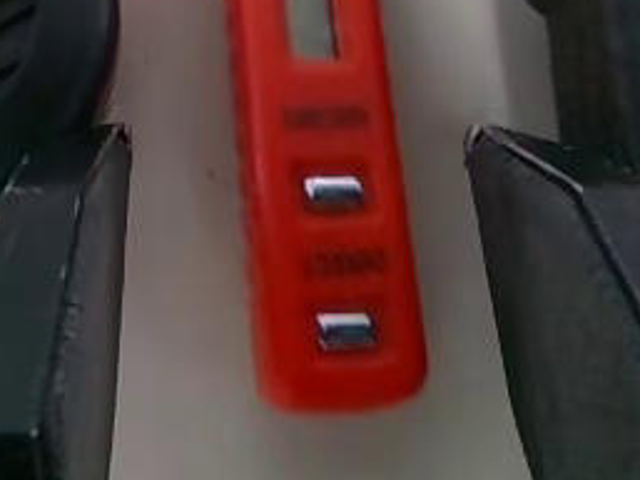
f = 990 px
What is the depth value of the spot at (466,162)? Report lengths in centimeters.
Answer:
roughly 10.6 centimeters
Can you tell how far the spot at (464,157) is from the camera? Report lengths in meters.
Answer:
roughly 0.109 meters
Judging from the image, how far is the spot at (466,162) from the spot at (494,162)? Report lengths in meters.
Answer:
roughly 0.004 meters
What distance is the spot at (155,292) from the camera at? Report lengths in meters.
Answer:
roughly 0.100 meters
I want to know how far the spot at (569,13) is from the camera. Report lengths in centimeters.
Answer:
roughly 10.1 centimeters
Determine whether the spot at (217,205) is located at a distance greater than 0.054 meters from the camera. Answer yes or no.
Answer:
yes
